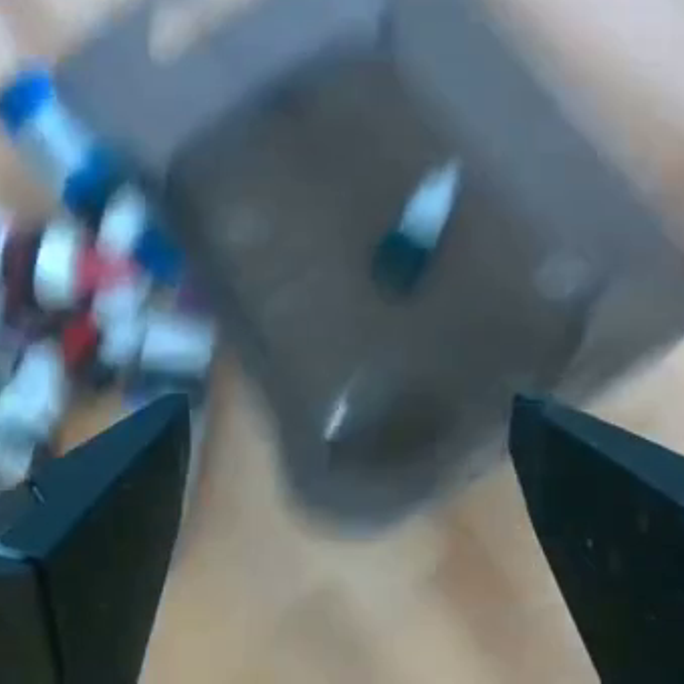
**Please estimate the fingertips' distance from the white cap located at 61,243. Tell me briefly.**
About 22.7cm from the white cap located at 61,243.

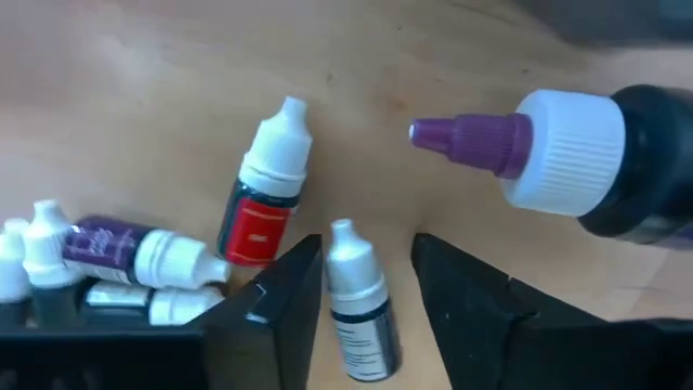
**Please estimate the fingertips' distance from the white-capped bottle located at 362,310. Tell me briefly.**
About 2.0cm from the white-capped bottle located at 362,310.

